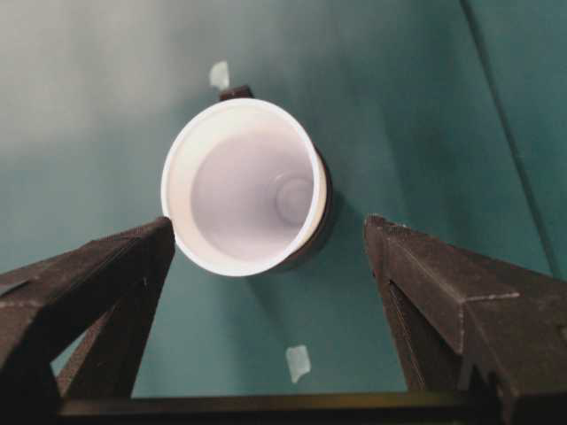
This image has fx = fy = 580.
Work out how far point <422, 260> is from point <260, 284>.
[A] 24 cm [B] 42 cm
[A] 24 cm
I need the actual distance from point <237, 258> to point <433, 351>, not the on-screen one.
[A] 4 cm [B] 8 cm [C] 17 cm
[C] 17 cm
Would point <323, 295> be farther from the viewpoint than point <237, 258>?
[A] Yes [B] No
[A] Yes
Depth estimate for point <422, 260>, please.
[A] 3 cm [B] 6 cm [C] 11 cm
[C] 11 cm
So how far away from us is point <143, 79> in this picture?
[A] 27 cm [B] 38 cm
[B] 38 cm
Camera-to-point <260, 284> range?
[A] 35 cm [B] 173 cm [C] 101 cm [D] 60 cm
[A] 35 cm
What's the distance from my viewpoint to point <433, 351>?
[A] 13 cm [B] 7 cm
[A] 13 cm
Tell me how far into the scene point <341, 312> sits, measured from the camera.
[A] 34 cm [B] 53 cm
[A] 34 cm
